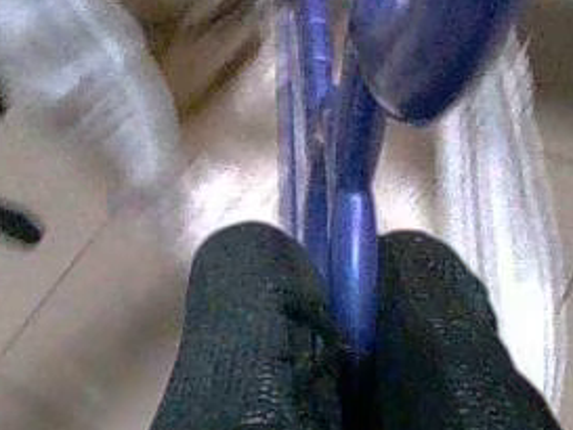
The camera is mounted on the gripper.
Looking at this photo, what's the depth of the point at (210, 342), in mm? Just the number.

69

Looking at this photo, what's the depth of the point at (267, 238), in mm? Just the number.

82

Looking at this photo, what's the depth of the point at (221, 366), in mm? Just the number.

67

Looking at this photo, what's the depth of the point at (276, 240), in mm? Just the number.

82

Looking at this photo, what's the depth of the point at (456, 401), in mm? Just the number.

66

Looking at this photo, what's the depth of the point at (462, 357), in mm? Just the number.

70

